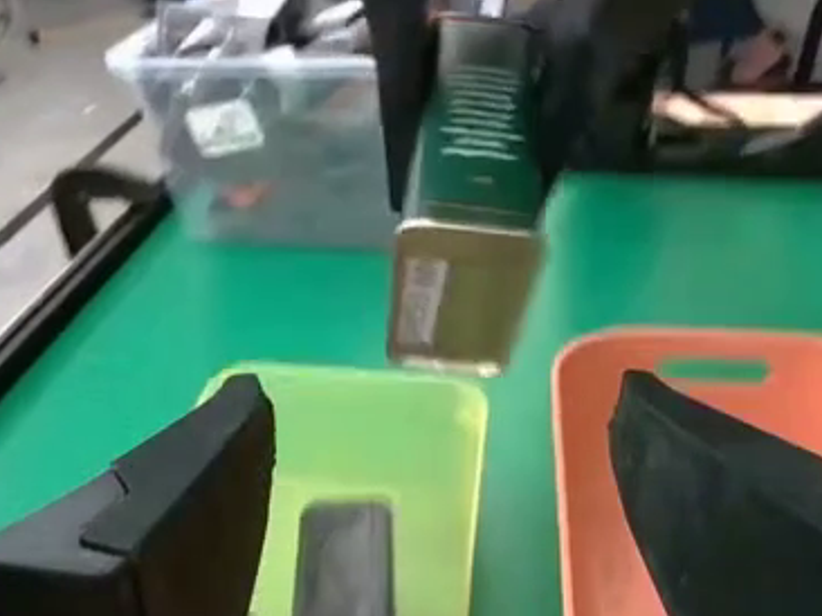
End effector frame, image vertical: up or down toward the yellow-green plastic bin located at [378, 428]? Answer in a sentence.
In this camera frame, the fingers aim at the yellow-green plastic bin located at [378, 428] once they move down.
Moving forward 30 cm along where it's aimed, does the hand stay short of the yellow-green plastic bin located at [378, 428]?
no
What's the horizontal offset of the yellow-green plastic bin located at [378, 428] from the tool tip in this view? Answer in a sentence.
Measured left/right from the fingertips, the yellow-green plastic bin located at [378, 428] sits 0.8 cm to the left.
